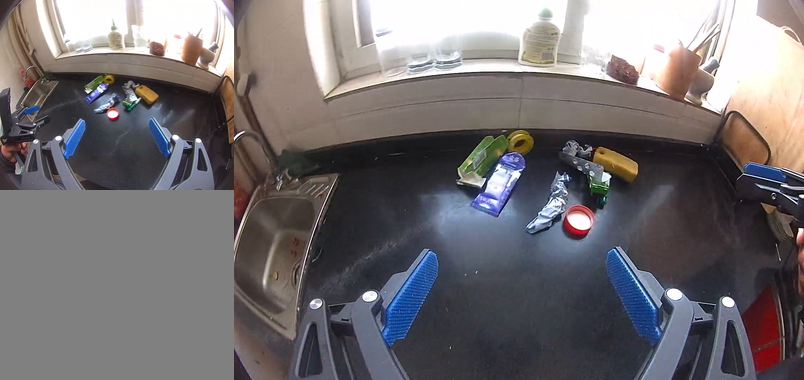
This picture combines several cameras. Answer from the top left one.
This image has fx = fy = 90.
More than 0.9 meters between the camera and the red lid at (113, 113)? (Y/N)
N

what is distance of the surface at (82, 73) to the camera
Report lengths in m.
0.552

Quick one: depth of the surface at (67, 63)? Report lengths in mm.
525

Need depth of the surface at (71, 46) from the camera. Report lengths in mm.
453

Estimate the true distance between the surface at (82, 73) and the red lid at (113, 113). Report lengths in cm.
35.6

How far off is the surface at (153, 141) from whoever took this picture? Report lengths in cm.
29.0

